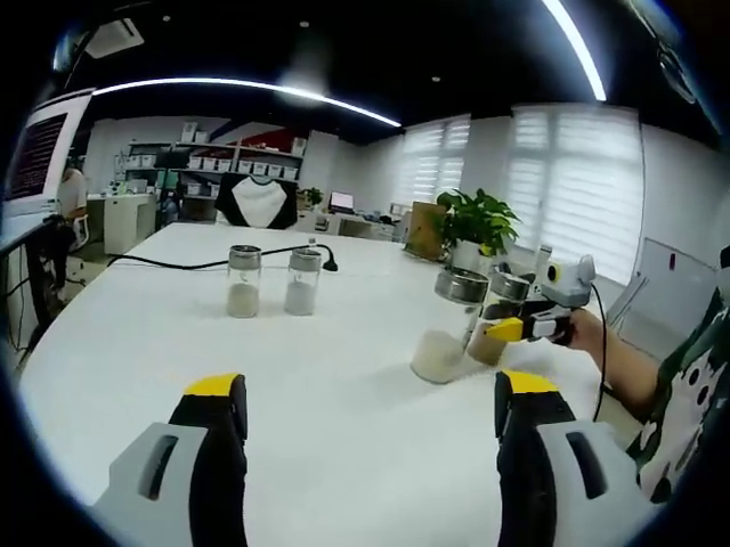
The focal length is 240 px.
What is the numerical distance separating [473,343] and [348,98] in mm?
4207

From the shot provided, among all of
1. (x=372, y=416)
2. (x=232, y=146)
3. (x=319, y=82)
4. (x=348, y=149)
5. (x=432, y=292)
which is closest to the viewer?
(x=372, y=416)

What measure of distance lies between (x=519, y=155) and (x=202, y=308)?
9.721 ft

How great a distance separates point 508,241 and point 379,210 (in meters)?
3.505

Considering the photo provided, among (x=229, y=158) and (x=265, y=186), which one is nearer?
(x=265, y=186)

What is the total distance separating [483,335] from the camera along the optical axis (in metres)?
0.294

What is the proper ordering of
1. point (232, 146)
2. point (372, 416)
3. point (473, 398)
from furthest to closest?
point (232, 146) → point (473, 398) → point (372, 416)

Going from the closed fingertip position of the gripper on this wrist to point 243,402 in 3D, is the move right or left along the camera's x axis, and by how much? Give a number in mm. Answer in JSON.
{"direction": "left", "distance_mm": 55}

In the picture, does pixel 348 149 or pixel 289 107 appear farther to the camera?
pixel 348 149

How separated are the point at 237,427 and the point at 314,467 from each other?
0.087 meters

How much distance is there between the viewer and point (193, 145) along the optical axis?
315.2 centimetres

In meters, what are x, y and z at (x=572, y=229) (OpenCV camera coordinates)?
(1.905, -0.402, 1.696)

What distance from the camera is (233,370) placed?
18.6cm

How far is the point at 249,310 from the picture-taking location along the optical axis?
0.283 meters

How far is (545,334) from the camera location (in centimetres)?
24.0

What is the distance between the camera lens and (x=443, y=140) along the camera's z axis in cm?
311.7

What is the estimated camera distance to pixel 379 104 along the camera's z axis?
3.310m

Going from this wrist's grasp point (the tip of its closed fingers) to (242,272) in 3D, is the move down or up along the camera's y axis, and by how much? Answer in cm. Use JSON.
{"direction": "up", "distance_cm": 4.9}

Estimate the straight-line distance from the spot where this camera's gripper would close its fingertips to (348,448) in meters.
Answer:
0.082

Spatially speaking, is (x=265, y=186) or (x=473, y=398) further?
(x=265, y=186)

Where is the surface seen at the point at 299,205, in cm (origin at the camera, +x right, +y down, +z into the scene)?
(-89.9, -80.6, 277.8)

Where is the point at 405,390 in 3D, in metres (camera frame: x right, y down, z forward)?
(0.033, 0.120, 0.220)

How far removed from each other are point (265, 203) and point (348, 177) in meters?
4.142

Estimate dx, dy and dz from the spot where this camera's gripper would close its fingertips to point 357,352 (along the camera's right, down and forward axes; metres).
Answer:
(-0.016, 0.045, 0.148)

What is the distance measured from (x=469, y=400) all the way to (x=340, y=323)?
20.2cm

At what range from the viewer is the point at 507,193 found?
2298 mm

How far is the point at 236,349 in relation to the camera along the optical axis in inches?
8.59
